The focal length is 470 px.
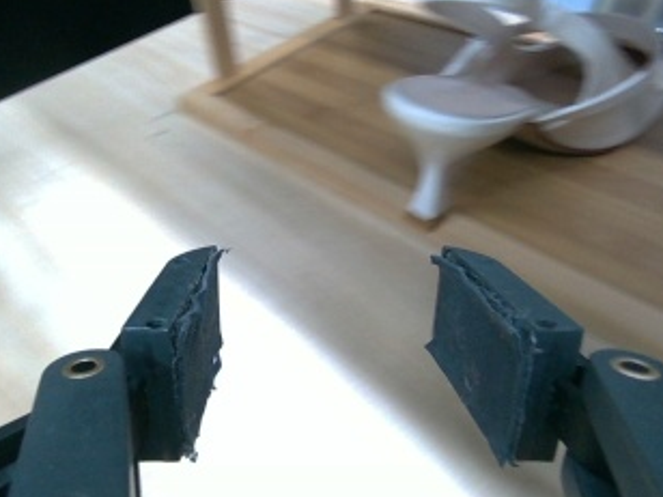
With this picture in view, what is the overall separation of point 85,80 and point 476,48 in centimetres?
33.3

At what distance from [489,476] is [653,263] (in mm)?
124

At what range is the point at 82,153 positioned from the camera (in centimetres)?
31.5

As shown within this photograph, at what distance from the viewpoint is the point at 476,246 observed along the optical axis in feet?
0.733

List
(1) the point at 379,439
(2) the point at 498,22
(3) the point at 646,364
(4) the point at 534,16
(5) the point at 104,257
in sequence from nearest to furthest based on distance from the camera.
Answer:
(3) the point at 646,364 < (1) the point at 379,439 < (4) the point at 534,16 < (2) the point at 498,22 < (5) the point at 104,257

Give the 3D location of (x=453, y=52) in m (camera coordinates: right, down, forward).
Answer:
(0.091, -0.148, 0.361)

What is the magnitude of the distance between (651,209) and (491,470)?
0.155m

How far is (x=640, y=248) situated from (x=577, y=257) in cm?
2.8

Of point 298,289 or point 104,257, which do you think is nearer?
point 298,289

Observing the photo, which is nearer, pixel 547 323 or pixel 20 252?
pixel 547 323

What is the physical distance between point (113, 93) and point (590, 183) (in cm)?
35.0

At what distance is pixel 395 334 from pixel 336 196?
0.311ft

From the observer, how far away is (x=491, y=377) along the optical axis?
81mm

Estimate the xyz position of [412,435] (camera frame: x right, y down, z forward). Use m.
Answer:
(0.029, 0.069, 0.174)

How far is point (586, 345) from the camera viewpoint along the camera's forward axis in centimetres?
19.5

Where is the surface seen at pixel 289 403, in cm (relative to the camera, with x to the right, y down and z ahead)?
(-1.7, 6.1, 18.4)

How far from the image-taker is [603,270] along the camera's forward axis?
21.5 cm

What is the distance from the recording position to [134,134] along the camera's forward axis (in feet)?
1.074

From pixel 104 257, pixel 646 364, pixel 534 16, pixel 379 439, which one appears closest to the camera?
pixel 646 364

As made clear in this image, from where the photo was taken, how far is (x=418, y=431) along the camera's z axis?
175 mm

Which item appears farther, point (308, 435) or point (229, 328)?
point (229, 328)

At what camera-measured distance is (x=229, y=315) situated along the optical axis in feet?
0.702

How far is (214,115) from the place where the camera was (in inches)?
12.59
